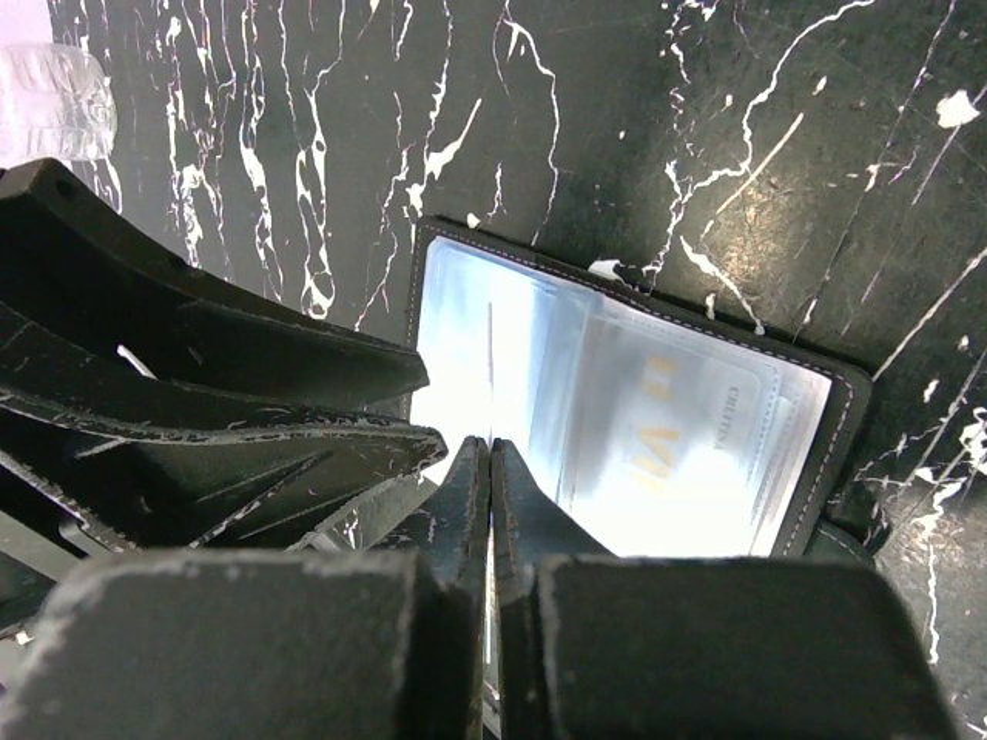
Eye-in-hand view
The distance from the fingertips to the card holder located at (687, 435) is 6 cm.
